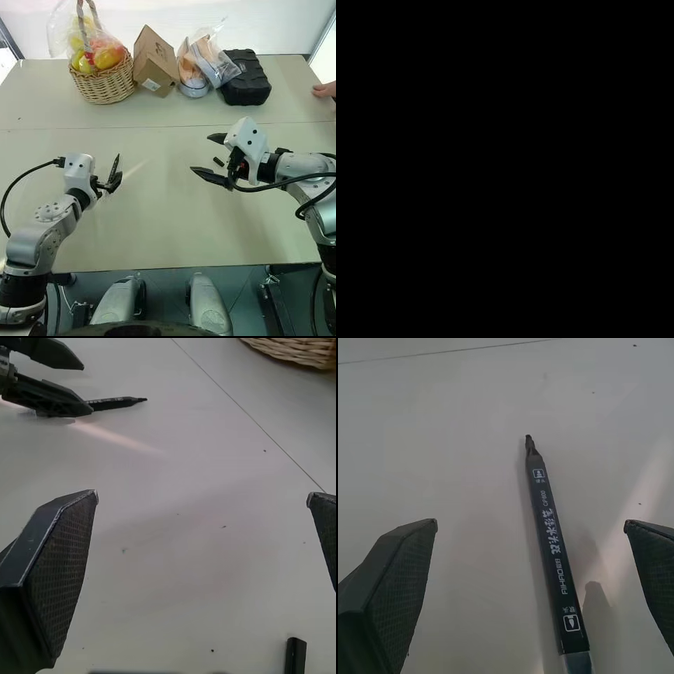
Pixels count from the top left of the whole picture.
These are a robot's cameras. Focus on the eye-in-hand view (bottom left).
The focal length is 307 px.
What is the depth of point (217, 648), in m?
0.193
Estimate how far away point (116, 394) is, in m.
0.344
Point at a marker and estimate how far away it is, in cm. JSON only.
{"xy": [118, 402], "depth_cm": 32.8}
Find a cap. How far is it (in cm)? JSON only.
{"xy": [294, 655], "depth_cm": 19.0}
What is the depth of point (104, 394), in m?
0.340
